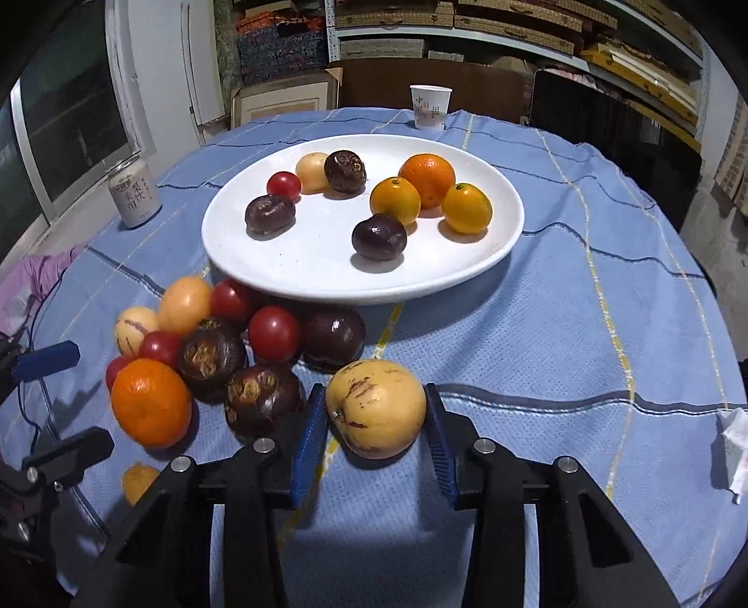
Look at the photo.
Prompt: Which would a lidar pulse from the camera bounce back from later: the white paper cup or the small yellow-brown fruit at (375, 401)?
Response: The white paper cup

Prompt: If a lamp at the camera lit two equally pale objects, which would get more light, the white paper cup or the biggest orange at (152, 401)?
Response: The biggest orange

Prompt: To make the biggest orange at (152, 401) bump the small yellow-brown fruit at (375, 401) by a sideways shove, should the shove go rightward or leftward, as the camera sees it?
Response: Rightward

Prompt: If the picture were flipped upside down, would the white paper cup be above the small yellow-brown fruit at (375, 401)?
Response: No

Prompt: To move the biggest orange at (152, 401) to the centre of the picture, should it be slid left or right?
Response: Right

